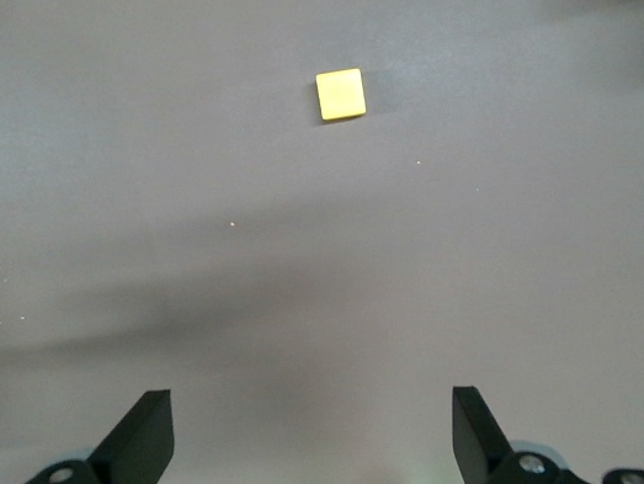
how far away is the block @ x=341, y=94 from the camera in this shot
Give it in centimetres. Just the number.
52.5
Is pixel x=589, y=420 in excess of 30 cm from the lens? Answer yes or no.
Yes
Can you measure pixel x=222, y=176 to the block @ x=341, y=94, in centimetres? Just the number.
18.4
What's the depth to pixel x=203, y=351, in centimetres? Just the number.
65.6
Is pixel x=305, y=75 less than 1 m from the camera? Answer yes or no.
Yes
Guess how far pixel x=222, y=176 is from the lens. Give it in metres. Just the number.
0.599
